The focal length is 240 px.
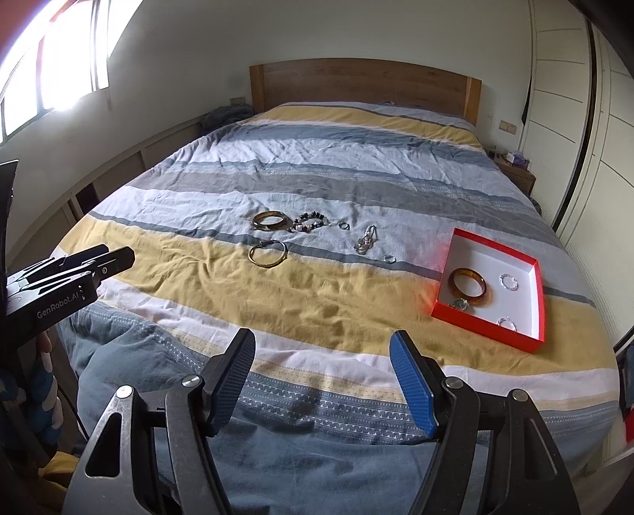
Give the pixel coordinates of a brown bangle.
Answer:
(269, 220)

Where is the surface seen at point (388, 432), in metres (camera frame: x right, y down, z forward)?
(0.074, 0.182, 0.224)

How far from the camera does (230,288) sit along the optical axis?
0.38 meters

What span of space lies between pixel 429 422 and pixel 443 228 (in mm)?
511

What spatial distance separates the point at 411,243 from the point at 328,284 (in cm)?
19.3

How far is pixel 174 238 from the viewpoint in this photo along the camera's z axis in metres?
0.49

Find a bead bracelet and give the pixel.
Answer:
(310, 221)

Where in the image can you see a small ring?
[343, 226]

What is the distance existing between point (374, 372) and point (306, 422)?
0.340ft

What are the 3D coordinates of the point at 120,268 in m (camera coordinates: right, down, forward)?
(-0.164, -0.001, 0.148)

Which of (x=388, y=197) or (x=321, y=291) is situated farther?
(x=388, y=197)

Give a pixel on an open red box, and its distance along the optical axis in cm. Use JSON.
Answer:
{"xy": [531, 309], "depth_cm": 32.7}

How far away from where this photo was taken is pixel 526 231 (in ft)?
1.66

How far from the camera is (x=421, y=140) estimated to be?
1115 millimetres

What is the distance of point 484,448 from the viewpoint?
0.596 feet

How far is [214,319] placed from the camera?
0.34 meters

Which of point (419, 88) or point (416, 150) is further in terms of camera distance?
point (419, 88)

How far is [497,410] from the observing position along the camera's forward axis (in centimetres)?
6.1

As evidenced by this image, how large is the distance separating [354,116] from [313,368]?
1504mm

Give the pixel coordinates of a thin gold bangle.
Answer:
[267,253]

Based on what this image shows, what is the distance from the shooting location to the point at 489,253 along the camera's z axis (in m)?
0.42

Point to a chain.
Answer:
(366,239)

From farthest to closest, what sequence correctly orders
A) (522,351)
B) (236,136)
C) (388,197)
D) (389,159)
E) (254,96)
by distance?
(254,96) → (236,136) → (389,159) → (388,197) → (522,351)
